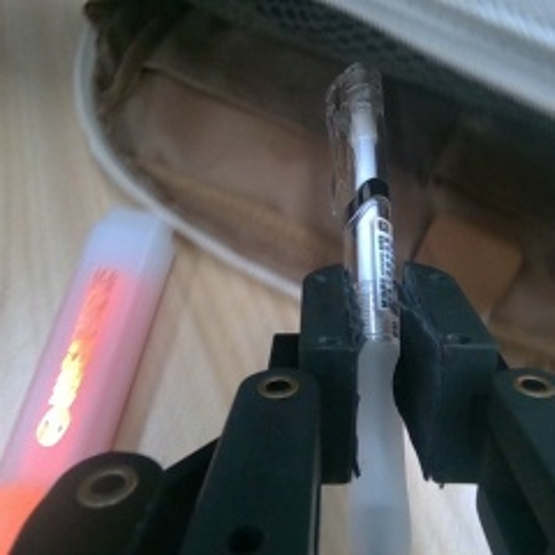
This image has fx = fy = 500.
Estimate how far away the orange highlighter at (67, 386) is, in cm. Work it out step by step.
Physical size ~ 2.4 cm
Edges: (36, 374), (122, 409)
Size in pixels = sqrt((122 - 36)**2 + (409 - 374)**2) = 93 px
Depth = focal length * physical size / size in pixels = 500 * 2.4 / 93 = 12.9 cm
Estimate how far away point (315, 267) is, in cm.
14.8
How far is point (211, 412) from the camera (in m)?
0.139
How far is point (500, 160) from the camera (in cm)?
15.4
